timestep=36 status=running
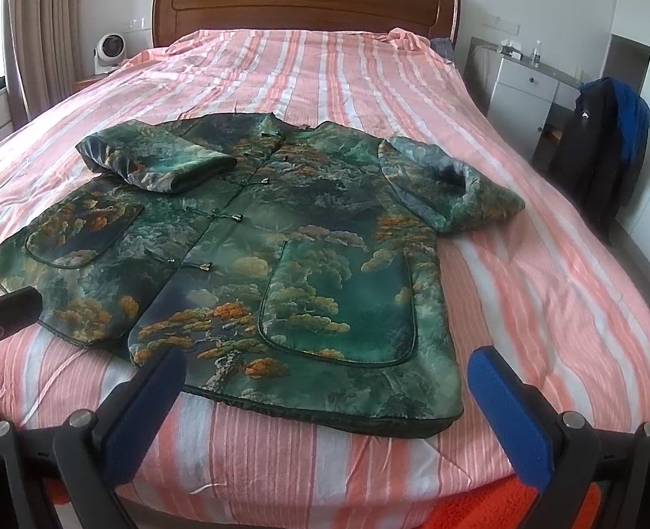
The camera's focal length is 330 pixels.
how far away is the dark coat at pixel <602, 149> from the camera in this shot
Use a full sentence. The distance between the lens and the dark coat at pixel <602, 149> is 114.7 centimetres.
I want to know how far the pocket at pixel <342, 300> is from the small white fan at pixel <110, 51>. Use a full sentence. The pocket at pixel <342, 300> and the small white fan at pixel <110, 51> are 220.2 centimetres apart.
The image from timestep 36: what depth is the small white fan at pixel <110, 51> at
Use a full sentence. The small white fan at pixel <110, 51> has a depth from the camera of 142.8 centimetres.
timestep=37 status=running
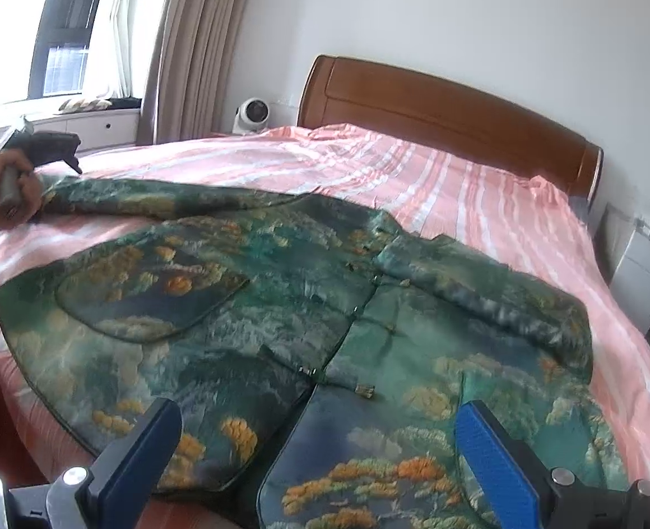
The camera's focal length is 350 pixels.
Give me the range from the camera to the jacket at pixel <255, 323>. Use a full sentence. The z-distance from the camera to the jacket at pixel <255, 323> is 25.4 centimetres.
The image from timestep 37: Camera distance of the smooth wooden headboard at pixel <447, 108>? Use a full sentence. Looking through the camera, the smooth wooden headboard at pixel <447, 108> is about 174.0 centimetres away.
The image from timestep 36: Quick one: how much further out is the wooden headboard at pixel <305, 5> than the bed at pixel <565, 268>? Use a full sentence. The range offset of the wooden headboard at pixel <305, 5> beyond the bed at pixel <565, 268> is 100.7 centimetres.
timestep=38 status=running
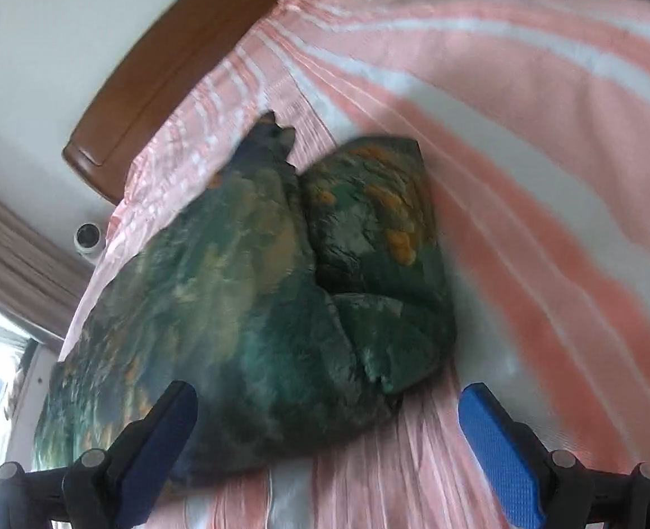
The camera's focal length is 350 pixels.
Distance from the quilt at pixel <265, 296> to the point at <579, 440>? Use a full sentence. The point at <579, 440> and the quilt at pixel <265, 296> sit about 11.5 centimetres from each other.
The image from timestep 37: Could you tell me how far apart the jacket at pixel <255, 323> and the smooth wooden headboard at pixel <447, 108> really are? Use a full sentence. A straight line from the jacket at pixel <255, 323> to the smooth wooden headboard at pixel <447, 108> would be 191.1 centimetres long.
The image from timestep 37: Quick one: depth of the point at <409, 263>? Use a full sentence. In camera coordinates, the point at <409, 263> has a depth of 40.4 centimetres.
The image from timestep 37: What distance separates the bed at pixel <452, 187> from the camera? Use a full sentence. The picture puts the bed at pixel <452, 187> at a depth of 143.8 centimetres.
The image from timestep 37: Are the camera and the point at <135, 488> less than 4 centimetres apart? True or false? false
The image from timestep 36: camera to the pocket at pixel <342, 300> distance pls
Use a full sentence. Looking through the camera, the pocket at pixel <342, 300> is about 34.3 centimetres away.
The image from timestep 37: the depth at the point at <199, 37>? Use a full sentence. The point at <199, 37> lies at roughly 197.1 centimetres from the camera.
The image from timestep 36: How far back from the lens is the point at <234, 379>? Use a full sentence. Relative to the camera, the point at <234, 379> sits at a depth of 26.2 centimetres.
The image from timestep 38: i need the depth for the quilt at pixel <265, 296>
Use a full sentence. From the lens, the quilt at pixel <265, 296> is about 12.0 centimetres away.
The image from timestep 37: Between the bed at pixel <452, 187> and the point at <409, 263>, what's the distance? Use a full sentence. The real-world distance between the bed at pixel <452, 187> and the point at <409, 263> is approximately 118.6 centimetres.
